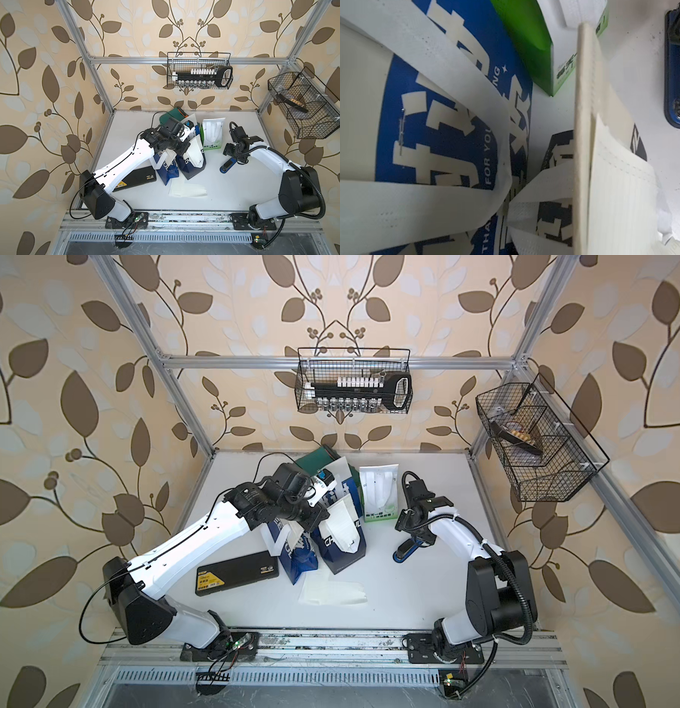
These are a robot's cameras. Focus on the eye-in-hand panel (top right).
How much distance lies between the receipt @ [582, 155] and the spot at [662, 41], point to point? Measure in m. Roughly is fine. 0.36 m.
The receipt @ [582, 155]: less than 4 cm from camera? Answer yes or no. No.
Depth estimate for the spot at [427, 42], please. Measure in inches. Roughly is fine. 6 in.
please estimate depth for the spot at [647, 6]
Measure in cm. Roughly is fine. 37 cm.
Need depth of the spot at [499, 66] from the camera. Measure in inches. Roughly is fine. 10 in.
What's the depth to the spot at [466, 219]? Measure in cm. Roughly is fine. 18 cm.
